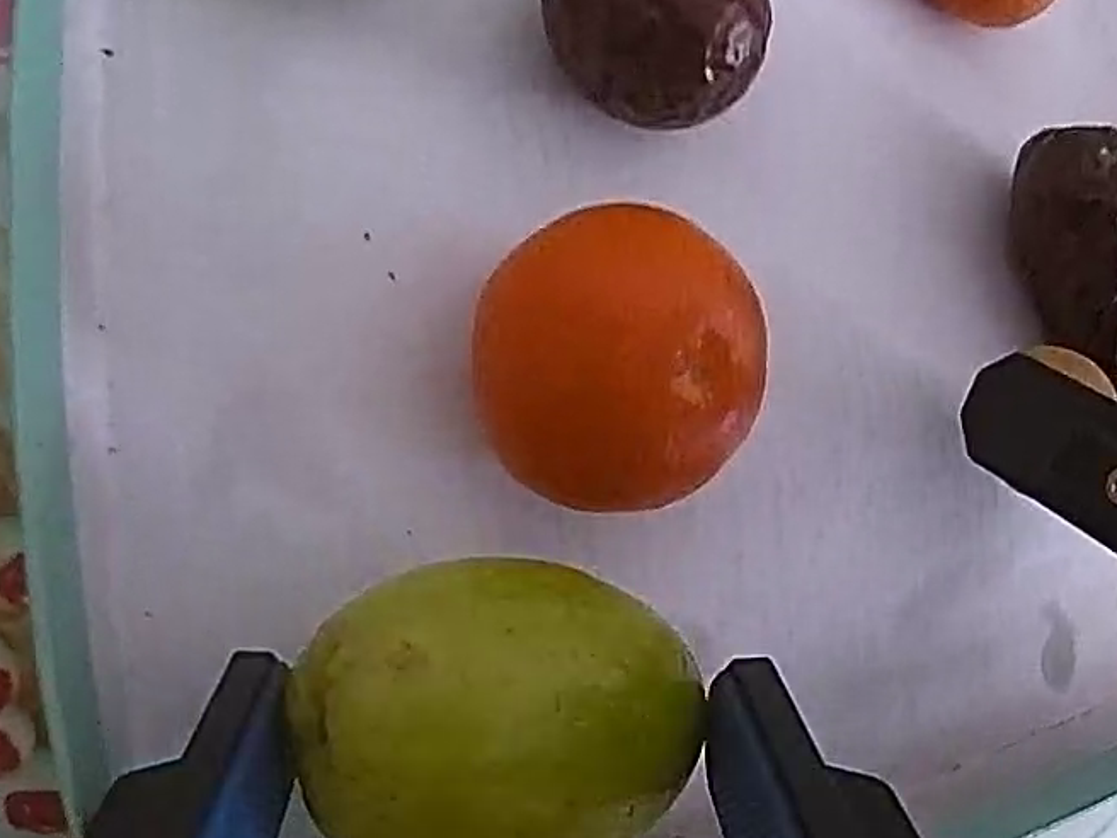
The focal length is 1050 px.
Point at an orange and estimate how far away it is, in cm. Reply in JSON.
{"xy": [618, 336], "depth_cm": 12.0}
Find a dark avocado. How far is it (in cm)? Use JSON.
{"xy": [656, 5], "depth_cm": 13.5}
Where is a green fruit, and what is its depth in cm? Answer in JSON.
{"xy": [494, 721], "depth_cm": 10.1}
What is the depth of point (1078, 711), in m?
0.180
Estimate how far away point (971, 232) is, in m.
0.185
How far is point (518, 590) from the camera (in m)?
0.110
